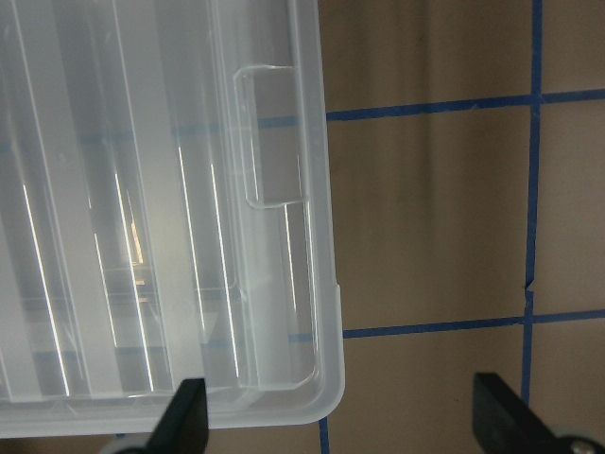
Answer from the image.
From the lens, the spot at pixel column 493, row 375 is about 0.14 m away.
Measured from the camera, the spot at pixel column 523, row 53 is 0.43 m away.
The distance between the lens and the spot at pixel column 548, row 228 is 0.47 m.
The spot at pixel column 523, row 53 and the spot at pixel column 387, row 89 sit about 0.14 m from each other.
